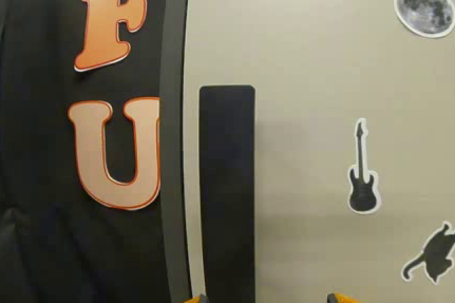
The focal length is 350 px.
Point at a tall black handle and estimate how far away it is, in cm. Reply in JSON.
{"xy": [228, 194], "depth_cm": 20.1}
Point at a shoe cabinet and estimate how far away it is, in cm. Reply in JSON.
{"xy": [385, 112], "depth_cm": 19.6}
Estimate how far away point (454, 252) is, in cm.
19.6
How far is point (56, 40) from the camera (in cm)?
85.2
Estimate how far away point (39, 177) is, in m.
0.861
